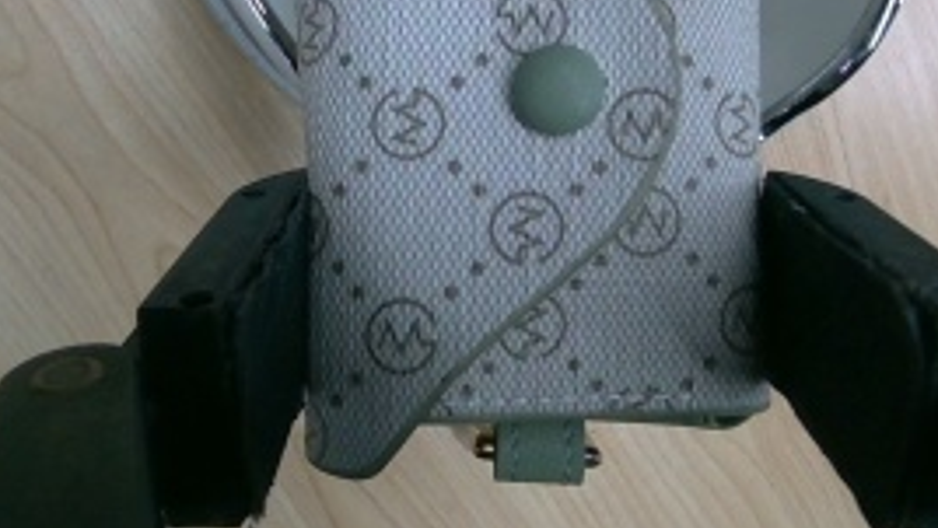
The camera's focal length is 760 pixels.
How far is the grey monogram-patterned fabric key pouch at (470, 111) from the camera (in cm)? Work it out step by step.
True size ~ 4.9 cm
Opposite edges: (310, 115), (755, 105)
Size in the image = sqrt((755 - 310)**2 + (115 - 105)**2) = 445 px
Depth = focal length * true size / size in the image = 760 * 4.9 / 445 = 8.4 cm
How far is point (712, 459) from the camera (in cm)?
28.1
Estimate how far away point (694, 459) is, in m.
0.278
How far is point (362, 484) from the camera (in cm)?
22.8
